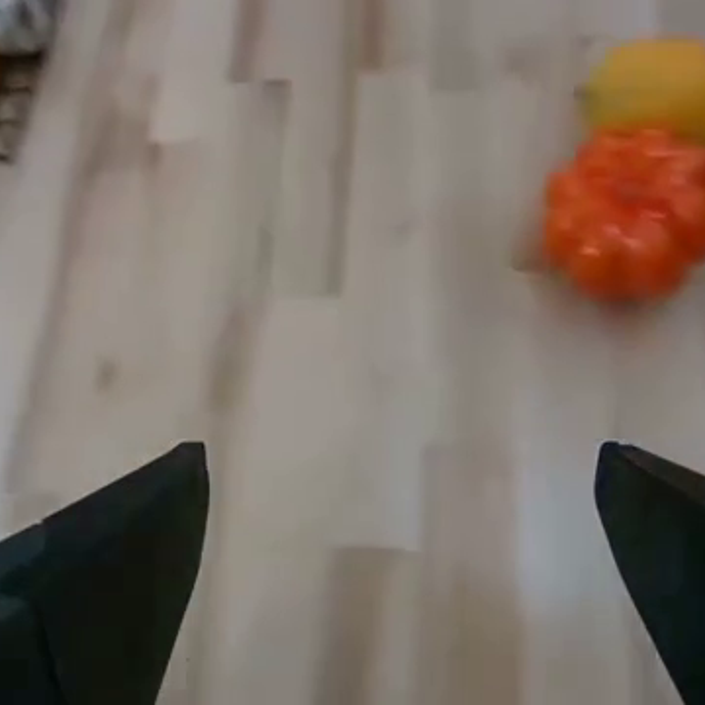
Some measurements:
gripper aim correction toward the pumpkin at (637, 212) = Right 11.1 cm, up 2.2 cm.
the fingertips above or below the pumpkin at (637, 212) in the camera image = Below.
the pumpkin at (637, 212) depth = 26.5 cm.
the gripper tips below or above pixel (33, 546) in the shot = Above.
